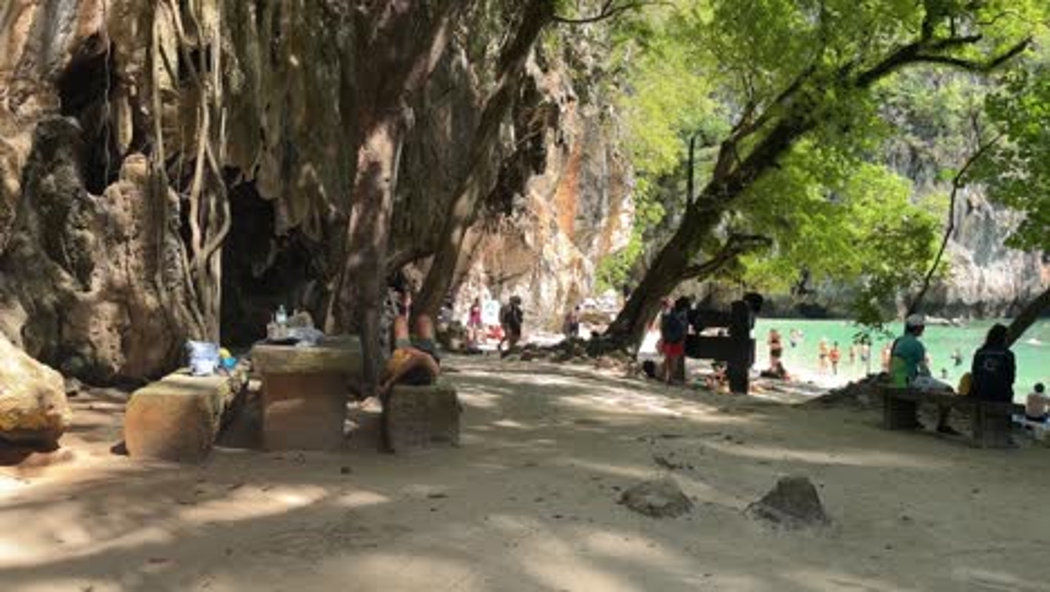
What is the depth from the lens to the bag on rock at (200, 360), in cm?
696.9
